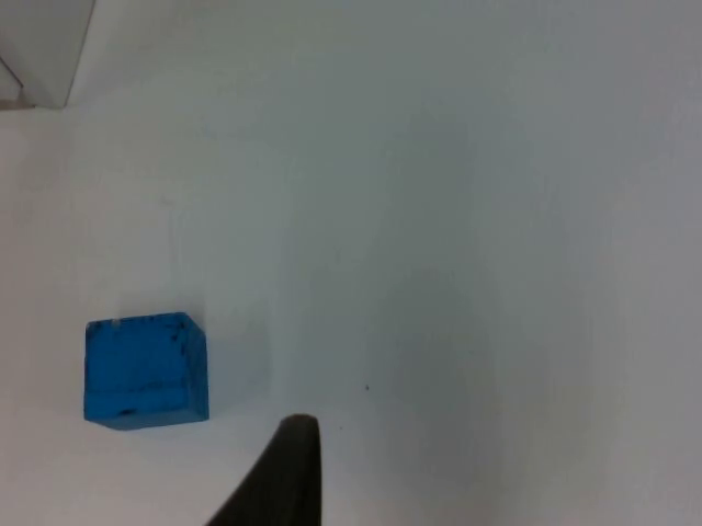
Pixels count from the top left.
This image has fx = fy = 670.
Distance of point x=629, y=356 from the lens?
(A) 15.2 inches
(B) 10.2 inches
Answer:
A
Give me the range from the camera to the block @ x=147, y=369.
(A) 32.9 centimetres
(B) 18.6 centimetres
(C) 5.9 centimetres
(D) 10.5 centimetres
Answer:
A
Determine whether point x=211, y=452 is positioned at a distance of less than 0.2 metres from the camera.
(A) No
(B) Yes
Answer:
A
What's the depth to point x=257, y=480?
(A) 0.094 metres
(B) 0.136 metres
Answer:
A
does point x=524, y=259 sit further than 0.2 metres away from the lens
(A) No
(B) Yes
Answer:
B
